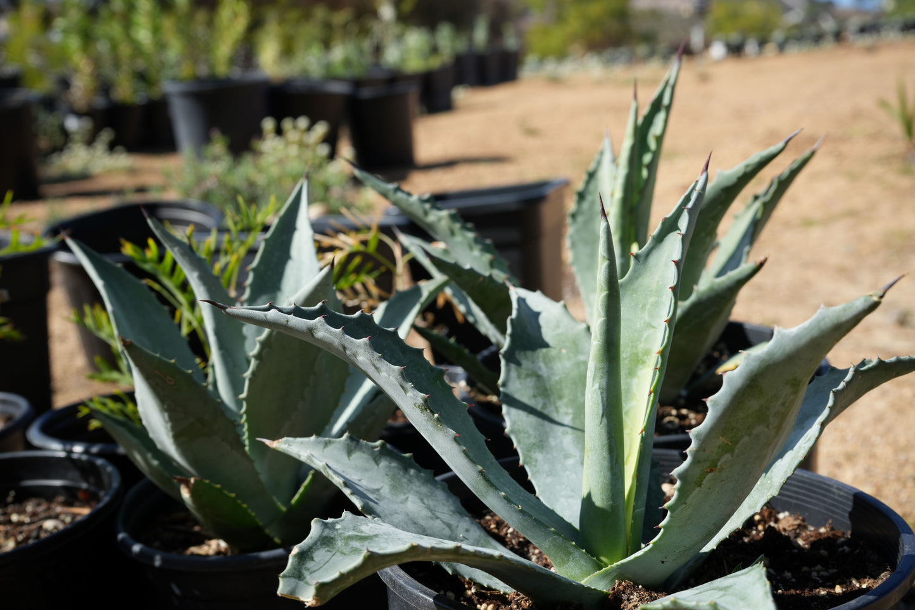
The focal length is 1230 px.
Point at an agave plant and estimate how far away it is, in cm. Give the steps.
Location: (627, 236)
Edges: (425, 266), (769, 215)
Apparent size = √((769 - 425)² + (266 - 215)²) = 348 px
Physical size ≈ 25.0 cm
Distance = focal length · physical size / apparent size = 1230 · 25.0 / 348 = 88.4 cm
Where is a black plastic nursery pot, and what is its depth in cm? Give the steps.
Location: (212, 571)
Edges: (117, 537), (384, 606)
Apparent size = √((384 - 117)² + (606 - 537)²) = 276 px
Physical size ≈ 17.7 cm
Distance = focal length · physical size / apparent size = 1230 · 17.7 / 276 = 78.9 cm
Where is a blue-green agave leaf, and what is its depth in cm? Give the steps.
Location: (430, 418)
Edges: (268, 305), (594, 569)
Apparent size = √((594 - 268)² + (569 - 305)²) = 419 px
Physical size ≈ 22.6 cm
Distance = focal length · physical size / apparent size = 1230 · 22.6 / 419 = 66.3 cm
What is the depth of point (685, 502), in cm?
63.8
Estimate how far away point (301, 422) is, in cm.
80.7
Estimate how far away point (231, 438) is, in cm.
80.1
